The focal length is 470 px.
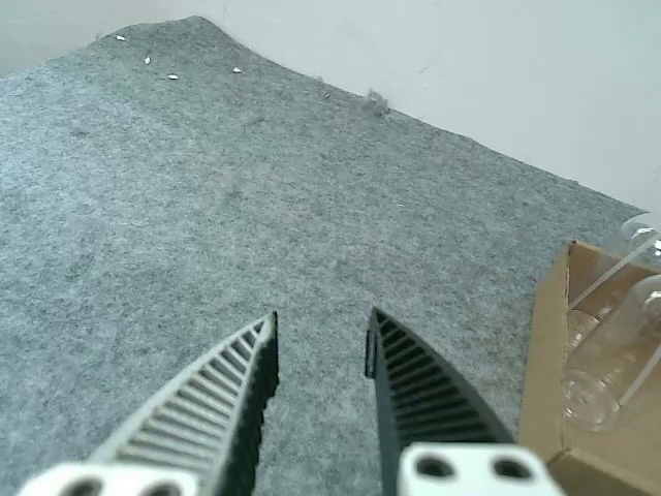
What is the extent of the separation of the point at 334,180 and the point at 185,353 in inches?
8.41

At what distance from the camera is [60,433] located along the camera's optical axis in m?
0.241

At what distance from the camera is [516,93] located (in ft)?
1.703

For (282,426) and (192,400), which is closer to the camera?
(192,400)

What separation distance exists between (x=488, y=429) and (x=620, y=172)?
0.546m

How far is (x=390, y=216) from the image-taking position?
1.347ft

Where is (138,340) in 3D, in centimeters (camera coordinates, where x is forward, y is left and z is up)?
(28.8, 11.8, -5.4)

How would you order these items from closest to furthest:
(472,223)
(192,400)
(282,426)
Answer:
(192,400) → (282,426) → (472,223)

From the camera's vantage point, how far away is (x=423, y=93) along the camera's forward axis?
55.8 centimetres

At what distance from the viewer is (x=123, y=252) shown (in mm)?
331

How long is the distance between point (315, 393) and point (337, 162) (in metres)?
0.238

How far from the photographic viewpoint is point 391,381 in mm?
104

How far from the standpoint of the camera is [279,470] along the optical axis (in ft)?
0.825

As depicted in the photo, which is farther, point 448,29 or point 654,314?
point 448,29

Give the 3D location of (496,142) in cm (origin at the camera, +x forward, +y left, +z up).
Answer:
(55.9, -20.0, 13.2)

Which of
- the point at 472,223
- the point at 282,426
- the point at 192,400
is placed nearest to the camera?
the point at 192,400

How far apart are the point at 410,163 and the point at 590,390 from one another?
0.847 ft

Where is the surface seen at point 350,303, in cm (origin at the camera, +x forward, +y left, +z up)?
(34.2, -1.6, -3.7)

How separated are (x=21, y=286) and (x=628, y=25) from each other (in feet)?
1.822

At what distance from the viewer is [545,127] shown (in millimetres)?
529

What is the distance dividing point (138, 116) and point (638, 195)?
54.6 centimetres

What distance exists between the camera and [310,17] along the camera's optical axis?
55.5cm

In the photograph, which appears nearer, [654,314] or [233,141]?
[654,314]
